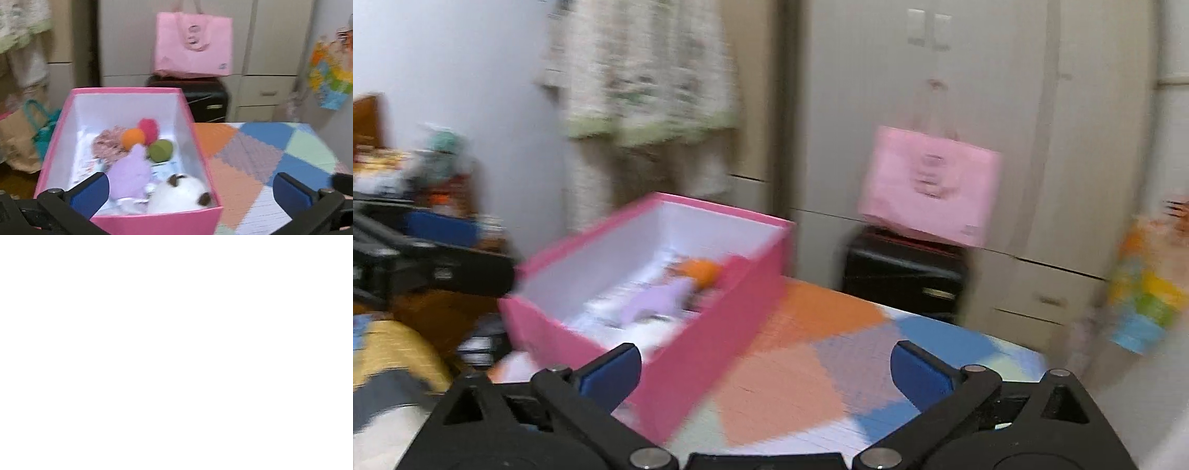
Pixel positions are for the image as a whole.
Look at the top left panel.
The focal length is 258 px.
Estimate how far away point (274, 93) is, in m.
1.384
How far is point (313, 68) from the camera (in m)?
1.065
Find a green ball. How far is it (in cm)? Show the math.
Position in the image: (160, 150)
Opposite edges: (160, 139), (160, 163)
Apparent size = 163 − 139 = 24 px
Actual size ≈ 4.1 cm
Depth = focal length × actual size ÷ apparent size = 258 × 4.1 ÷ 24 = 44.1 cm
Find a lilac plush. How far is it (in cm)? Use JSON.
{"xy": [130, 170], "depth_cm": 35.3}
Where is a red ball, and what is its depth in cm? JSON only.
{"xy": [148, 127], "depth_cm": 46.9}
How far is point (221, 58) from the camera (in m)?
1.041
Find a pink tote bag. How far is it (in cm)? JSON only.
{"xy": [194, 44], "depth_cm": 101.7}
